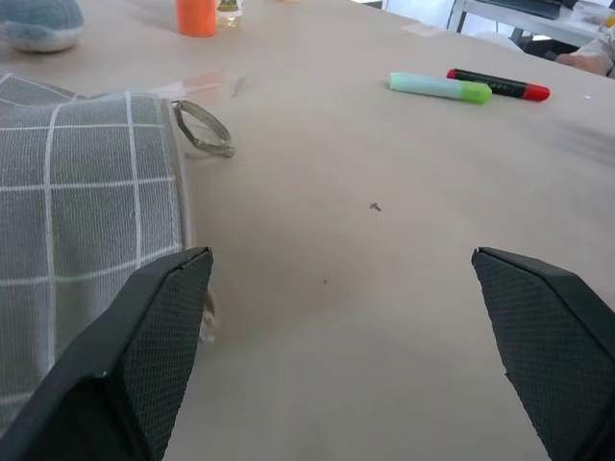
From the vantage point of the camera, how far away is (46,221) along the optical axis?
0.143m

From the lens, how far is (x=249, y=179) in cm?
25.0

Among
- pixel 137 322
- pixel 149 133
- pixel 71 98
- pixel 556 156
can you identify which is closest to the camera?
pixel 137 322

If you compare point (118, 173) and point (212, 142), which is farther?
point (212, 142)

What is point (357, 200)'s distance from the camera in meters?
0.249

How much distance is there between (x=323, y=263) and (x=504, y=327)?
117 mm

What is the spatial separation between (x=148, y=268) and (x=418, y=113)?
0.352 meters

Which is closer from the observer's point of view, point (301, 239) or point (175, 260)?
point (175, 260)

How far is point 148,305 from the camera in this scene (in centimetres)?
6.7

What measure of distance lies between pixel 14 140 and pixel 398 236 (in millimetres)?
192

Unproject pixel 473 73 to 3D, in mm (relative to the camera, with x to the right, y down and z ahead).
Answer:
(197, -190, 448)

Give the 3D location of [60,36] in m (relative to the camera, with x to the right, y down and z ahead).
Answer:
(-0.244, -0.194, 0.369)

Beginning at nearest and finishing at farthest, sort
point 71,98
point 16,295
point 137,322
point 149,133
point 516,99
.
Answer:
point 137,322 → point 16,295 → point 149,133 → point 71,98 → point 516,99

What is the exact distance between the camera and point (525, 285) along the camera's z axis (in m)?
0.080

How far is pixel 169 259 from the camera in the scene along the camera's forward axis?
0.089 metres

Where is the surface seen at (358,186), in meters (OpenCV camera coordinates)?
(0.035, -0.032, 0.262)

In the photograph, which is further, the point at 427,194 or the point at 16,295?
the point at 427,194

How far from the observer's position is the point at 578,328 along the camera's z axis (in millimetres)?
64

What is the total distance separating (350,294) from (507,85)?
15.56 inches

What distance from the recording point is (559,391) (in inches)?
2.70

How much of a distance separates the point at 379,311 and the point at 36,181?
15.5cm

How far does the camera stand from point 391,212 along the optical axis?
0.243 m

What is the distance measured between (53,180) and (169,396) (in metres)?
0.118
